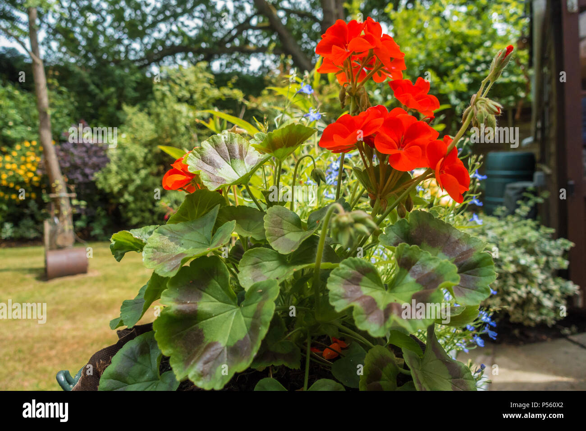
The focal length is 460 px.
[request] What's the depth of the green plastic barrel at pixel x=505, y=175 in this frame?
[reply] 4.60 m.
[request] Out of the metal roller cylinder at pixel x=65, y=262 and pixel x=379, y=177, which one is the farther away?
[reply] The metal roller cylinder at pixel x=65, y=262.
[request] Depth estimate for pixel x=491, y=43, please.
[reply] 4.97 m.
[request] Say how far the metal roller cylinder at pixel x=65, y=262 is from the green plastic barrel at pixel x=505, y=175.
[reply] 4.58 m.
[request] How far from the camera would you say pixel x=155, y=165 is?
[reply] 7.15 m.
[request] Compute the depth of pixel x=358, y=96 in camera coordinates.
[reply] 1.39 m.
